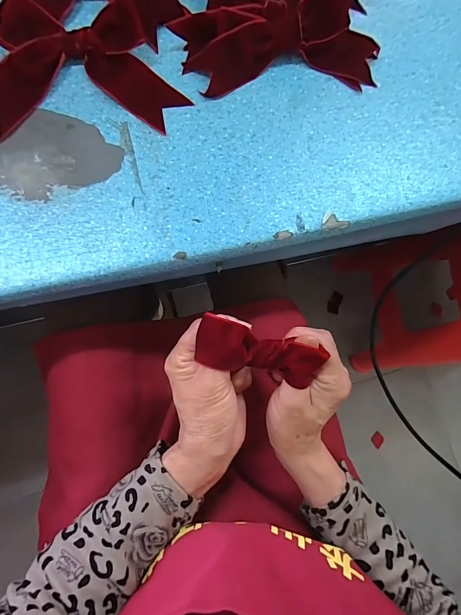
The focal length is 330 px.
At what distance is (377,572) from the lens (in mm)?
278

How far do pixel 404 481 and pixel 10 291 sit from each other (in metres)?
1.12

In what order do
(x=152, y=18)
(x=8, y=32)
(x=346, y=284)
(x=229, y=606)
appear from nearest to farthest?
(x=229, y=606) → (x=8, y=32) → (x=152, y=18) → (x=346, y=284)

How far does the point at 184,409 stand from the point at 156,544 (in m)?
0.11

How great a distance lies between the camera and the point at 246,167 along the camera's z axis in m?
0.27

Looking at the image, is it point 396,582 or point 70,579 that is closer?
point 70,579

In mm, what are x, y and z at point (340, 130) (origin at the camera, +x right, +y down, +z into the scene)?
(95, -154, 286)

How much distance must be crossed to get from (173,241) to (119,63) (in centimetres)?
15.2

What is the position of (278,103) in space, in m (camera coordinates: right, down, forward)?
(0.041, -0.175, 0.281)

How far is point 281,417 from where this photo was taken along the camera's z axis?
0.26 metres

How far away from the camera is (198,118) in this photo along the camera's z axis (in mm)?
270

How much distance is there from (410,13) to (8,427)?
126.7 centimetres

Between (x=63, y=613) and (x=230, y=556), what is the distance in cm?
13.5

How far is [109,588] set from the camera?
24.6 centimetres

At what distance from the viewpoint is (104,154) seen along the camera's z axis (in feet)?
0.84

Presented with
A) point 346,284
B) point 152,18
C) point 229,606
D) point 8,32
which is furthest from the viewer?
point 346,284

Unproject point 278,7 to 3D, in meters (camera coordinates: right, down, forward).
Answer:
(0.040, -0.251, 0.273)

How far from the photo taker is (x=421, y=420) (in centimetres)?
103.4

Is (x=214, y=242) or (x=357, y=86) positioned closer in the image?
(x=214, y=242)

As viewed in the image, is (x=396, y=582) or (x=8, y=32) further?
(x=396, y=582)

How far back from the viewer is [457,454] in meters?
1.02

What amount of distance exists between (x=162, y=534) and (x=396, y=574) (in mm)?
194

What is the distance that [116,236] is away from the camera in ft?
0.81
